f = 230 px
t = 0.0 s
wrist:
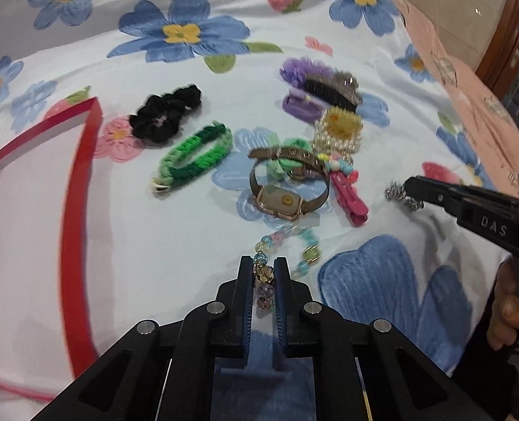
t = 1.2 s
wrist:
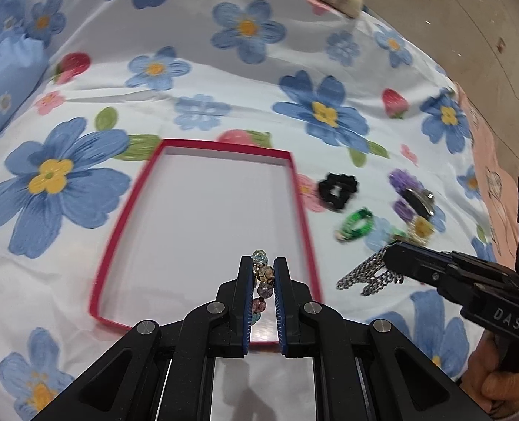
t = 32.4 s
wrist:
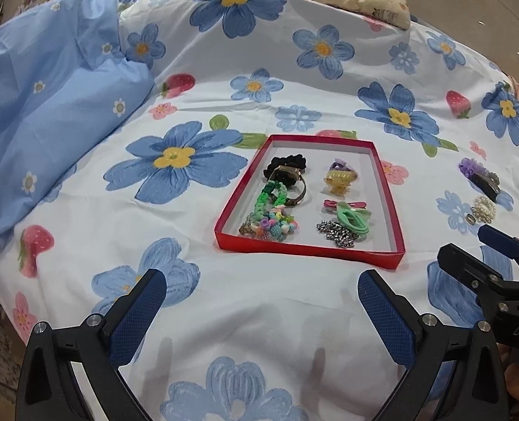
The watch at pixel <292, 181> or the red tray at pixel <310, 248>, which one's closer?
The red tray
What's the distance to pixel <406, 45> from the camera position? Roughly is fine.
Approximately 0.46 metres
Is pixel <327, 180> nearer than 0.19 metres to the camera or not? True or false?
False
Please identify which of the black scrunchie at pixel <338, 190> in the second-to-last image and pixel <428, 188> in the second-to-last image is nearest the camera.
The black scrunchie at pixel <338, 190> in the second-to-last image
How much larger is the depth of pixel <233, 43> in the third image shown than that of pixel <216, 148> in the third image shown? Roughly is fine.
Approximately 0.09 metres
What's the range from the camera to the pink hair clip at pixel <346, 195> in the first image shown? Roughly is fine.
Approximately 0.19 metres
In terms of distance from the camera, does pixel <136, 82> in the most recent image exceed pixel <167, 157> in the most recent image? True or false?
True
